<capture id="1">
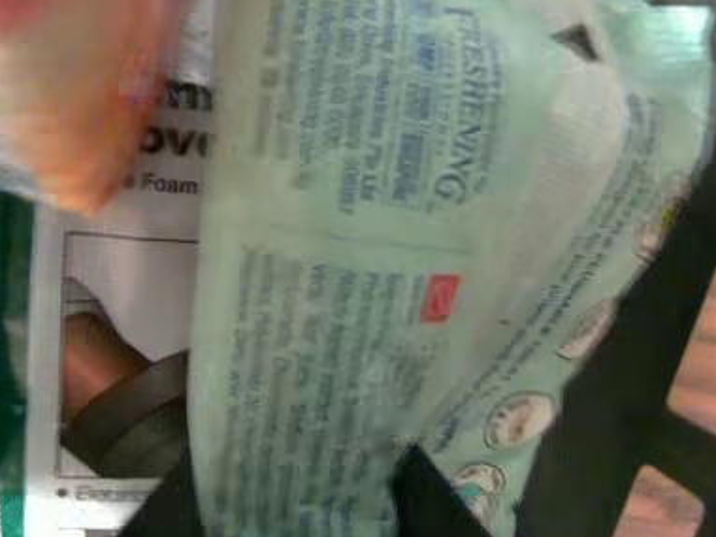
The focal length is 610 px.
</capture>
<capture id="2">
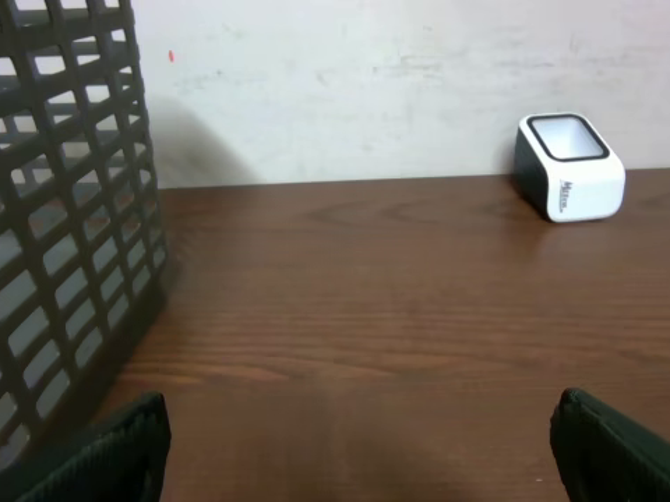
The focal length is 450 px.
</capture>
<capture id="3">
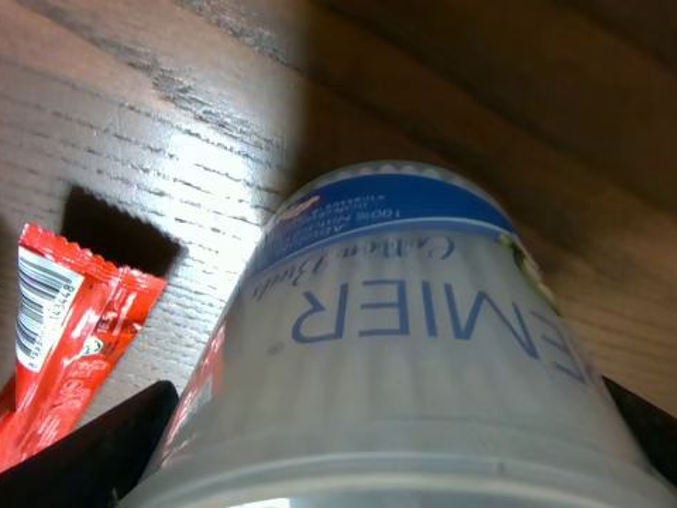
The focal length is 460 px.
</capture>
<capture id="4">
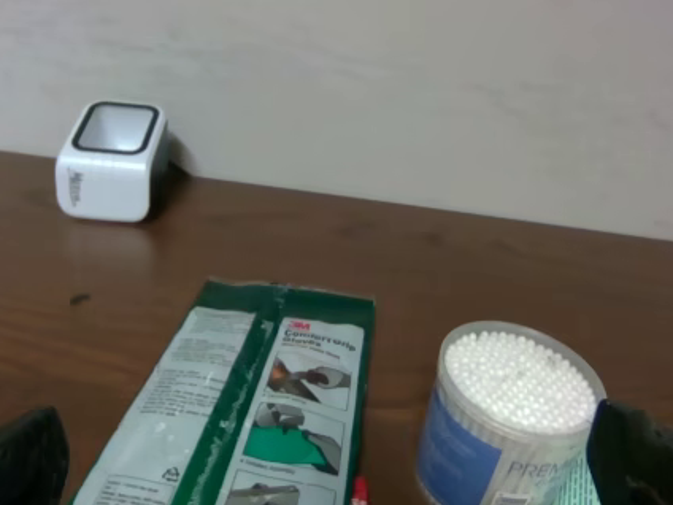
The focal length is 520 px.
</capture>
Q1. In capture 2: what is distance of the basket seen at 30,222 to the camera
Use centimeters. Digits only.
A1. 23.2

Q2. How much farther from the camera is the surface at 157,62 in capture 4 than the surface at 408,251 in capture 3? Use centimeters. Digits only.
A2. 48.9

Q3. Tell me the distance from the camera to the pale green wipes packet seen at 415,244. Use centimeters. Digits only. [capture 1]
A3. 7.5

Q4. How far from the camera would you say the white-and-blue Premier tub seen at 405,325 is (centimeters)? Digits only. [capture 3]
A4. 5.9

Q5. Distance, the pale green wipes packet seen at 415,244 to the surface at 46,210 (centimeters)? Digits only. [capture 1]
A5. 5.2

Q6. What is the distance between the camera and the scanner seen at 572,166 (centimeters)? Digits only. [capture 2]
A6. 46.3

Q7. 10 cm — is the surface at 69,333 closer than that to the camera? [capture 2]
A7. No

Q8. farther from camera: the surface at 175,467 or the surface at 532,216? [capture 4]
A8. surface at 532,216

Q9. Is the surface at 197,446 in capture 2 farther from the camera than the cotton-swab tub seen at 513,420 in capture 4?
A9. Yes

